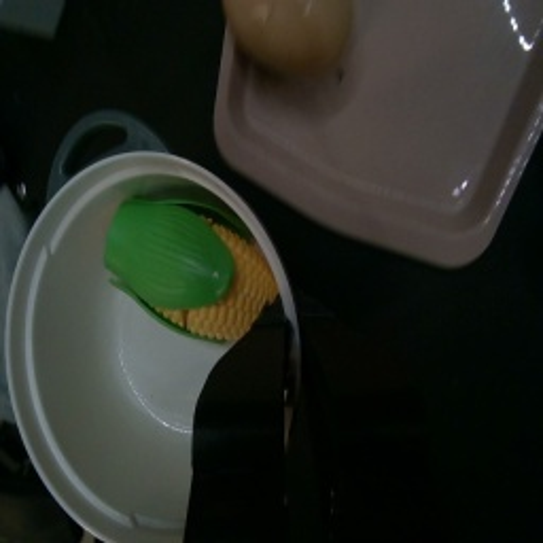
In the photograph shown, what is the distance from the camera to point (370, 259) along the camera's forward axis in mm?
154

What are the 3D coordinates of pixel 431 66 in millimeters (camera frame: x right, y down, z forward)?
(66, -64, 136)

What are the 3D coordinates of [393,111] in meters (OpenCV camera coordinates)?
(0.053, -0.052, 0.143)

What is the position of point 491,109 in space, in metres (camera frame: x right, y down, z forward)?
(0.088, -0.049, 0.132)

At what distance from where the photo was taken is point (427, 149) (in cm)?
14.1

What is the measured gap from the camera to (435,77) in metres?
0.136

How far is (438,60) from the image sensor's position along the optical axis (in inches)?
5.32

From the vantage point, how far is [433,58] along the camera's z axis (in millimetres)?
136

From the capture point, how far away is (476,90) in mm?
133

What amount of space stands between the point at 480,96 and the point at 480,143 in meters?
0.014

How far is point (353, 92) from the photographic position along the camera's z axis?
0.481ft

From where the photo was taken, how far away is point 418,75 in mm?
138

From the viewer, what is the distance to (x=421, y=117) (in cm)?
14.0
